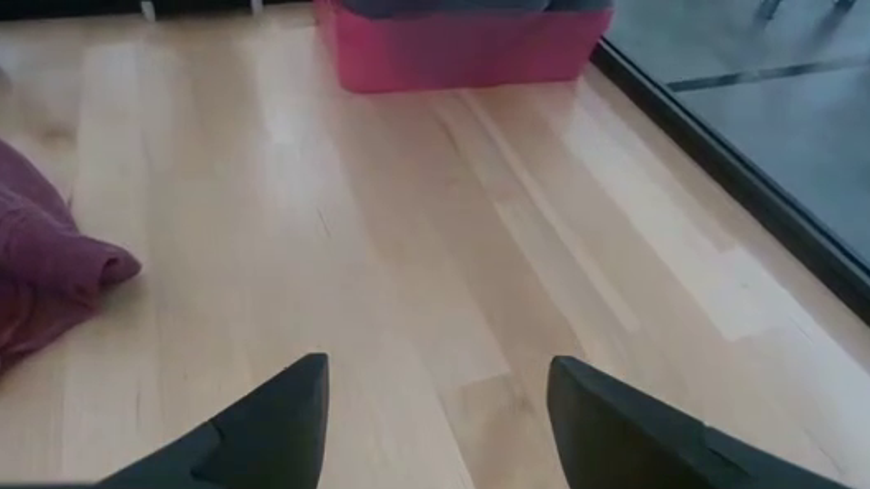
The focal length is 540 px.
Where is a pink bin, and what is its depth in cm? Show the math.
Position in the image: (470, 48)
Edges: (329, 45), (590, 53)
Span in the image = √((590 − 329)² + (53 − 45)²) = 261 px
Real span ≈ 23.6 cm
Distance from the camera = focal length × real span / span in the image = 540 × 23.6 / 261 = 48.8 cm
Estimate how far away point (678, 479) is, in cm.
6.6
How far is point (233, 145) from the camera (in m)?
0.412
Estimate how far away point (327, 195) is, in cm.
38.4
